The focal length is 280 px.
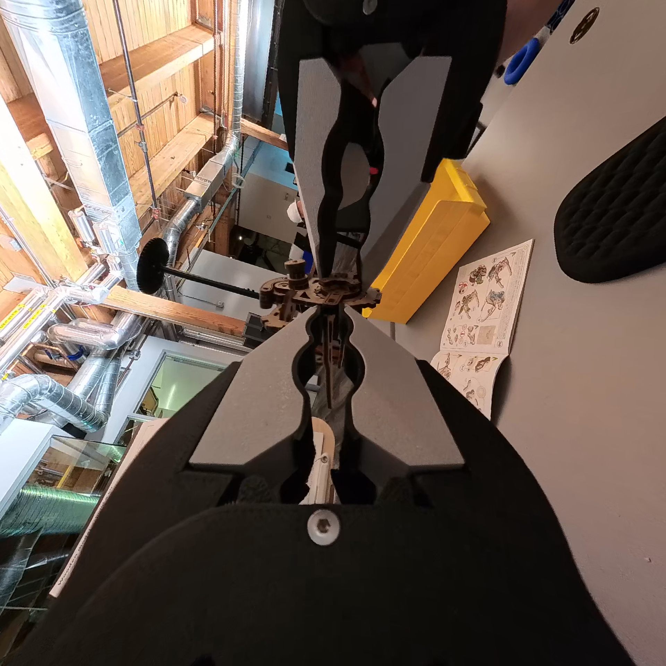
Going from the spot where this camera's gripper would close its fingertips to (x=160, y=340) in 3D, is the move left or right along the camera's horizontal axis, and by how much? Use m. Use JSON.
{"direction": "left", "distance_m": 2.540}

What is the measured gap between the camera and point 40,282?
272.2 centimetres

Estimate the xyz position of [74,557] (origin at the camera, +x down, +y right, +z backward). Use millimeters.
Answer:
(382, -440, -476)

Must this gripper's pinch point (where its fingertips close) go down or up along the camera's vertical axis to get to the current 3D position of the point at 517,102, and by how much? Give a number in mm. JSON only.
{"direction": "up", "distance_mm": 376}

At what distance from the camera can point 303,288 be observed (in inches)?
6.65

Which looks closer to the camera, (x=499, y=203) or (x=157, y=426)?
(x=499, y=203)

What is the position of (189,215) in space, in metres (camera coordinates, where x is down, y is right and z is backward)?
(-1.827, -2.239, -4.361)

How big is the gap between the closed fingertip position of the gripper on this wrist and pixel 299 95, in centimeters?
10.1

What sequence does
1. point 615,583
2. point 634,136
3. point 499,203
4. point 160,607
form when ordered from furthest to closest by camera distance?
point 499,203, point 634,136, point 615,583, point 160,607

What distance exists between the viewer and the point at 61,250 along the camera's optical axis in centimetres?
241.2

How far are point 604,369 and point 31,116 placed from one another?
3.772 metres

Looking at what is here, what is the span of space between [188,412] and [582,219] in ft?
1.259

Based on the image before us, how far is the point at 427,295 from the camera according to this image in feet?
1.863

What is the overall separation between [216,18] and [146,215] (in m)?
3.210

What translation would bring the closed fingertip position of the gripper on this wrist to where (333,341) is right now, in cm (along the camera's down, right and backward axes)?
(1.9, 0.1, -0.1)

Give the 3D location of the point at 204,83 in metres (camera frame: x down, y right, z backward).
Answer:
(-4.449, -2.282, -4.974)

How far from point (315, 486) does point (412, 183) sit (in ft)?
1.515

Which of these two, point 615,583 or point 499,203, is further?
point 499,203

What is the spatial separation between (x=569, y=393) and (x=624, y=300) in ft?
0.306

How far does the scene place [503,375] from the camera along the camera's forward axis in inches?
13.54

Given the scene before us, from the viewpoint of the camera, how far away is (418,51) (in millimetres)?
110

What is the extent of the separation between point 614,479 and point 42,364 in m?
4.799

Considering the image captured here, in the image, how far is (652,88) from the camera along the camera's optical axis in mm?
272

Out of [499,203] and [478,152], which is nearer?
[499,203]

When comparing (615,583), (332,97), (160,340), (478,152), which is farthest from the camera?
(160,340)

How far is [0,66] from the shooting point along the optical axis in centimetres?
211.2

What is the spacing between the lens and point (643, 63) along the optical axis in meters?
0.288
